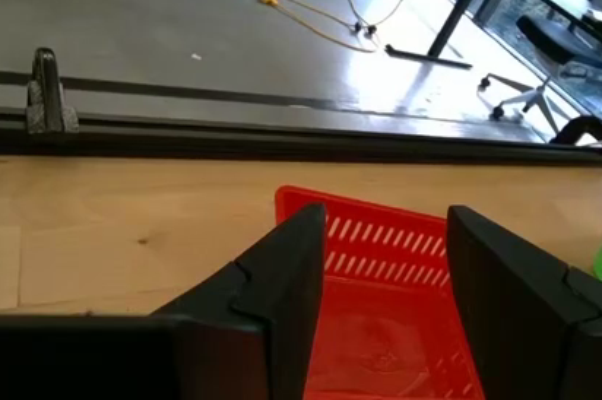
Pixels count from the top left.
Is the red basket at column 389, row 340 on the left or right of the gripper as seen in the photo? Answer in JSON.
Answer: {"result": "right"}
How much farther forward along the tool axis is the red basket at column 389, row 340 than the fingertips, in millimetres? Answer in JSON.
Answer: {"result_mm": 124}
